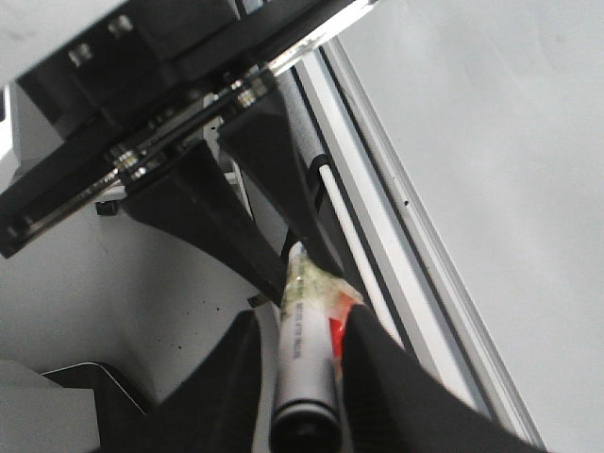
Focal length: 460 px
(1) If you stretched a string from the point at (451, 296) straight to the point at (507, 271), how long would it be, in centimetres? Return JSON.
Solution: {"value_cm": 4.0}
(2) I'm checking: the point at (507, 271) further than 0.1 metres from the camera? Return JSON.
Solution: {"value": true}
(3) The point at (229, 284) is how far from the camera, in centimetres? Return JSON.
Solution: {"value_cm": 115.2}
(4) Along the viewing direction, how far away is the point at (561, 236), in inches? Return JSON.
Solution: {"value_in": 7.6}
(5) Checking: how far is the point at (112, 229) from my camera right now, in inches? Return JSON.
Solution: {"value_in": 46.3}
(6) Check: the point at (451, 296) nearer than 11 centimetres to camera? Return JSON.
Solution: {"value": false}
